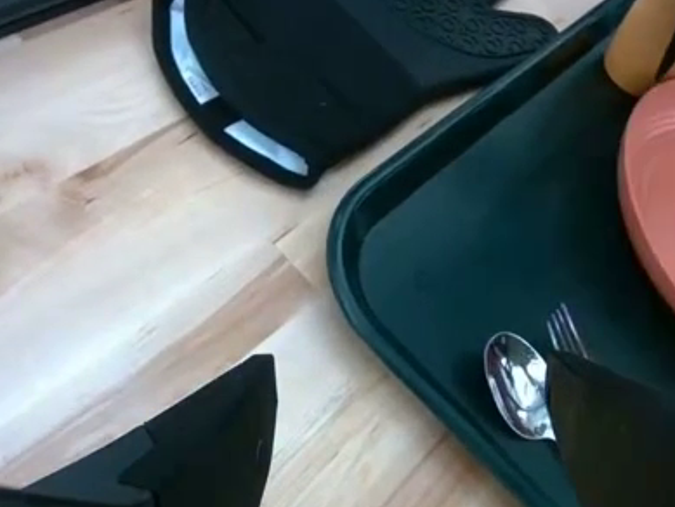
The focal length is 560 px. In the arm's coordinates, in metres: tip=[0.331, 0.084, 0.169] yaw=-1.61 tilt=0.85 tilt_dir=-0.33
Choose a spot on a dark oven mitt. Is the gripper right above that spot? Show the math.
Dark oven mitt: at (309, 47)
Going straight down, the gripper lands at: (268, 481)
Error right in the picture ≈ 0.003 m
Error up in the picture ≈ 0.249 m
Picture right, in the arm's axes = (cos(yaw), sin(yaw)) = (cos(-1.61), sin(-1.61)) = (-0.039, -0.999)
Picture up, in the arm's axes = (-sin(yaw), cos(yaw)) = (0.999, -0.039)
Move = error right * picture right + error up * picture up = 0.003 * (-0.039, -0.999) + 0.249 * (0.999, -0.039) = (0.249, -0.013) m
Goal = tip + move = (0.331, 0.084) + (0.249, -0.013) = (0.580, 0.071) m
Distance to move = sqrt(0.249^2 + (-0.013)^2) = 0.249 m
Lined up (within 0.02 m)? 0.249 >= 0.02, so no
